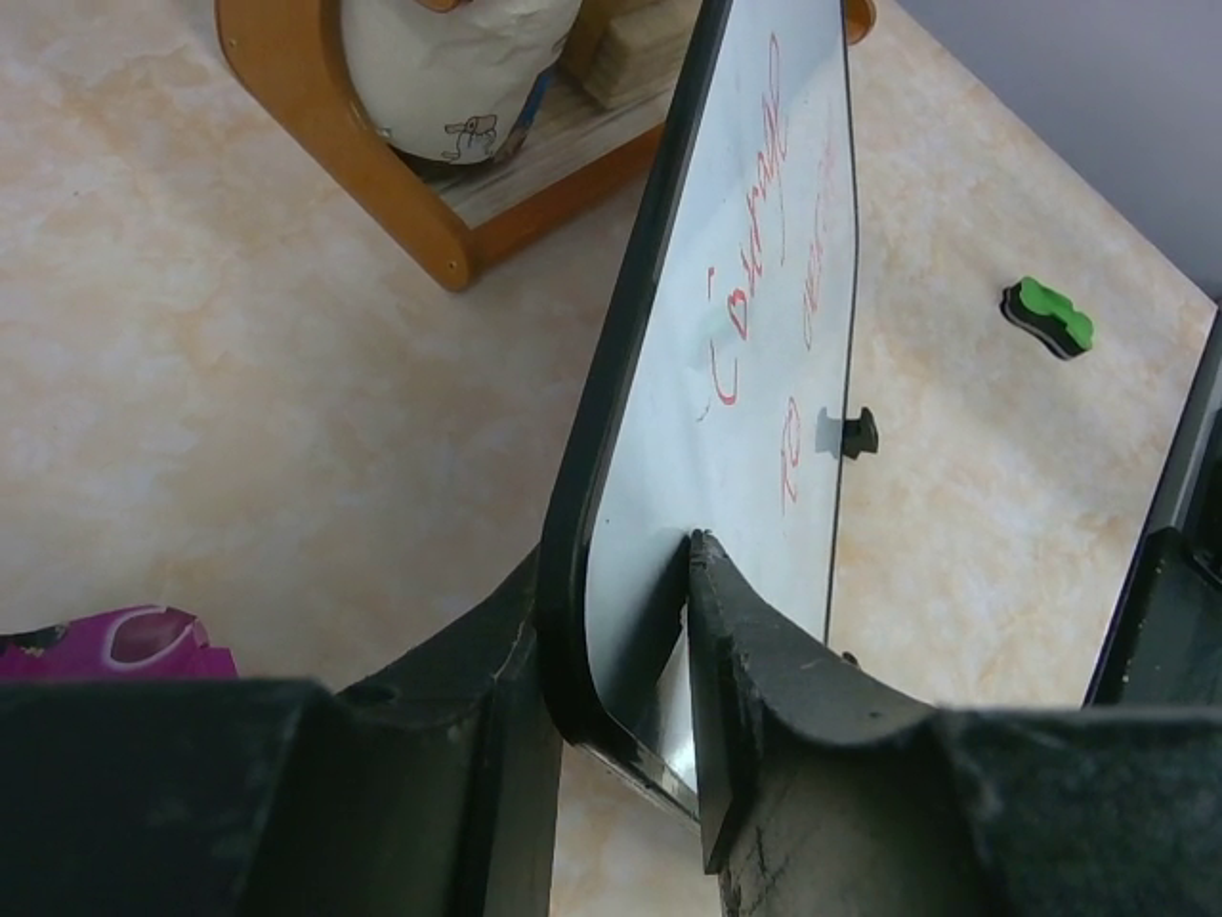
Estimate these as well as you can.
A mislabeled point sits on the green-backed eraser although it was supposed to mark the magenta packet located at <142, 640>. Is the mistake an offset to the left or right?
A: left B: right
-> B
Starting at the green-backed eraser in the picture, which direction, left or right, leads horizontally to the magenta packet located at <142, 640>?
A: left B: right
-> A
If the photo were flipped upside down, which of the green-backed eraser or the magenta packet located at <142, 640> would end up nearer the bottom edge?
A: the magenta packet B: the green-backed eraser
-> B
